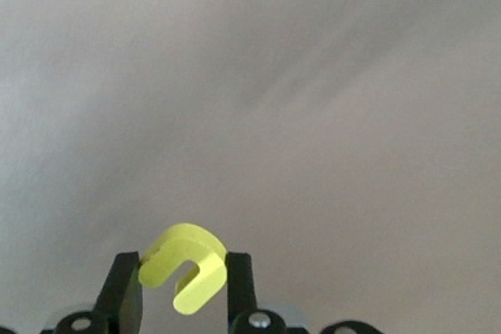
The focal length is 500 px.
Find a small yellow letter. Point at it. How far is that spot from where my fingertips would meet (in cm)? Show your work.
Where the fingertips would meet: at (182, 277), depth ~ 16.4 cm
Small yellow letter: at (183, 257), depth ~ 14.9 cm
Forward = object depth - fingertip depth = 14.9 - 16.4 = -1.5 cm
Right of the fingertips ~ 0.1 cm
Down from the fingertips ~ -1.1 cm
Straight-line distance = sqrt(forward**2 + right**2 + down**2) = sqrt((-1.5)**2 + 0.1**2 + (-1.1)**2) = 1.9 cm
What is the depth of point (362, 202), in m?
0.269
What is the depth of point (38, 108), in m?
0.245
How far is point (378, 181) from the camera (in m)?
0.265
